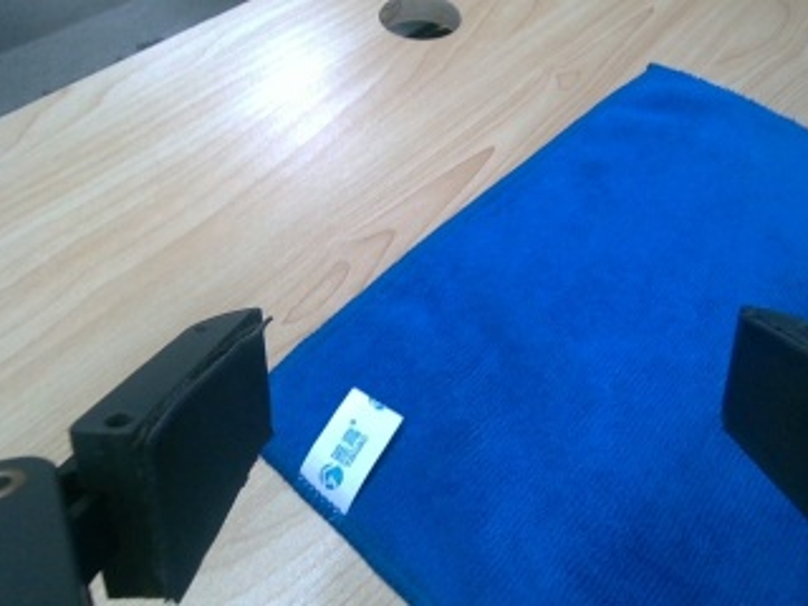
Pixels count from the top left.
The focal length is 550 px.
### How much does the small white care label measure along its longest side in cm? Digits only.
3.4

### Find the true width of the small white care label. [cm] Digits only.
2.0

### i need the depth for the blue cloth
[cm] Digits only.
18.0

